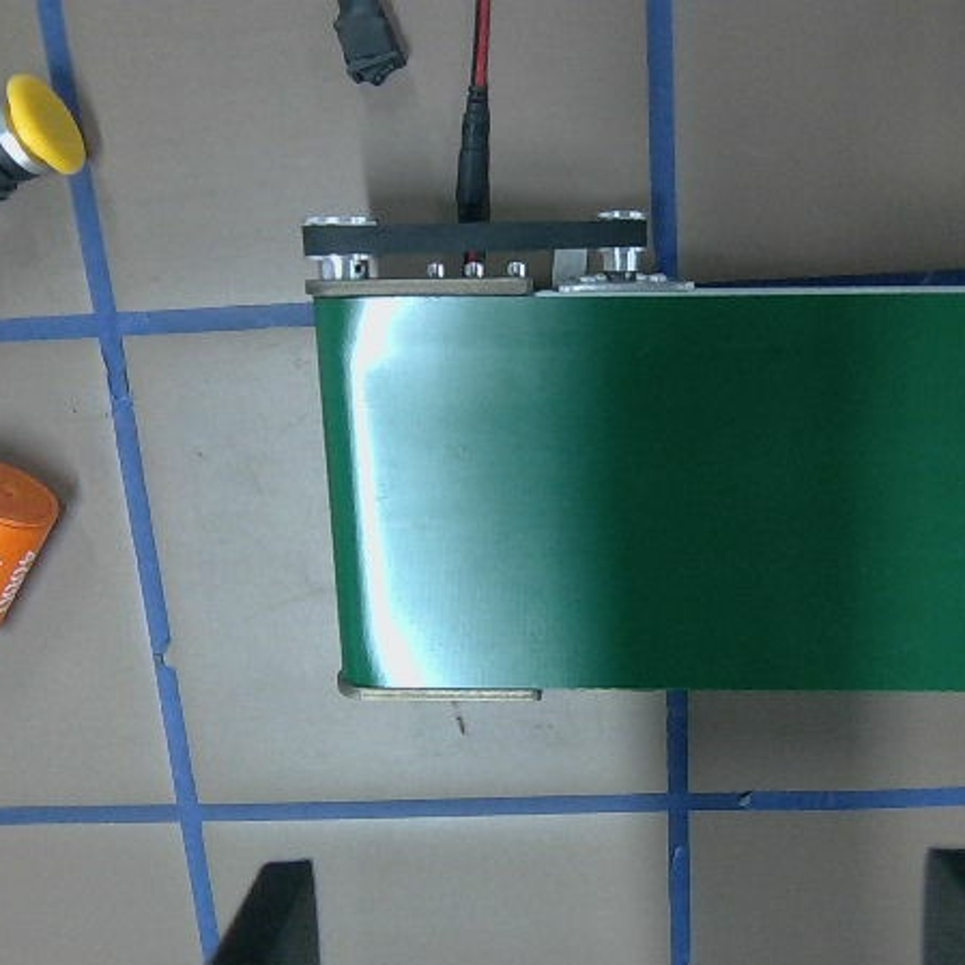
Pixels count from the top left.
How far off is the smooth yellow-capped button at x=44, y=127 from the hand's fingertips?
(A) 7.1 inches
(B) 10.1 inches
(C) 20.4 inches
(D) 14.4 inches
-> (D)
